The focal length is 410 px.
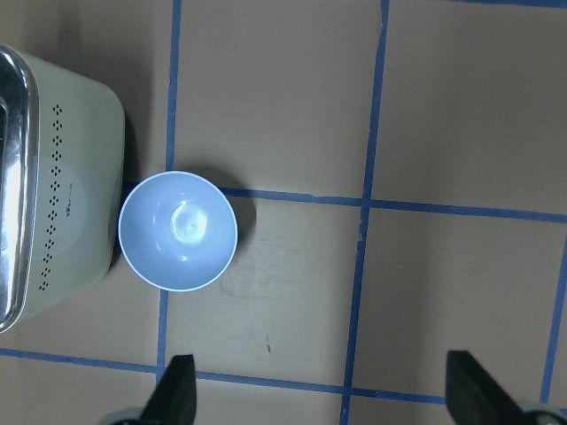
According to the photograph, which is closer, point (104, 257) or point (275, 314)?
point (104, 257)

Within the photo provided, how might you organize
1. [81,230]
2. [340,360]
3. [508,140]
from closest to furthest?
[81,230], [508,140], [340,360]

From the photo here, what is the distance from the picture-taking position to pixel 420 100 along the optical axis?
1.556 feet

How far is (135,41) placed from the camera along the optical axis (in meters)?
0.488

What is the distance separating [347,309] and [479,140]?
253 millimetres

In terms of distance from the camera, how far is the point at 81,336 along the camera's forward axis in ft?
1.754

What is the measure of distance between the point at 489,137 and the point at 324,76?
203 millimetres

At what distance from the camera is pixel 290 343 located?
51.7cm

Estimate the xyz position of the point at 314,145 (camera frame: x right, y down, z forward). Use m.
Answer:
(0.033, -0.082, 0.488)

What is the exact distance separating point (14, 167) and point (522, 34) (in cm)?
52.8

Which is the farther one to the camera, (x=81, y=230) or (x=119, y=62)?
(x=119, y=62)

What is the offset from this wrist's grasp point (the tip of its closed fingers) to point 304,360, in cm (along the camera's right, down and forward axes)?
(1.1, 12.8, 35.8)

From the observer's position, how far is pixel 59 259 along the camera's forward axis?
391 mm

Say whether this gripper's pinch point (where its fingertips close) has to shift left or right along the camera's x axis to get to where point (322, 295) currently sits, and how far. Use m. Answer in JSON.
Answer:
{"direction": "right", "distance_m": 0.033}

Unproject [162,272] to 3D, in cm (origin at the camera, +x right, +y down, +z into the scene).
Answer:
(-14.3, 6.8, 47.7)

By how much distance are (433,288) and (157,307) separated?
0.345 m

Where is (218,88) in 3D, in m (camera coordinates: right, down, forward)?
(-0.080, -0.150, 0.488)

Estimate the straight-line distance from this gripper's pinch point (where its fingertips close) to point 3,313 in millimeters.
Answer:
317

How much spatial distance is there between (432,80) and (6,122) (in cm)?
42.7

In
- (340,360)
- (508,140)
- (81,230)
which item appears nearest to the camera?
(81,230)

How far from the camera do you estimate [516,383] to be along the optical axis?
0.503 m

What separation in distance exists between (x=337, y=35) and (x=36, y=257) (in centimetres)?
38.5

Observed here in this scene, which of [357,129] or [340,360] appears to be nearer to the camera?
[357,129]

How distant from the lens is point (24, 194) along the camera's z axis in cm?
33.5

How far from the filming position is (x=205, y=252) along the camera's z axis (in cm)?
50.4

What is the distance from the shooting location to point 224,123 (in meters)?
0.493

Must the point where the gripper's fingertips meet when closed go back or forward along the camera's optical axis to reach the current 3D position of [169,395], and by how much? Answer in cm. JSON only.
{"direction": "back", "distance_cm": 4.3}
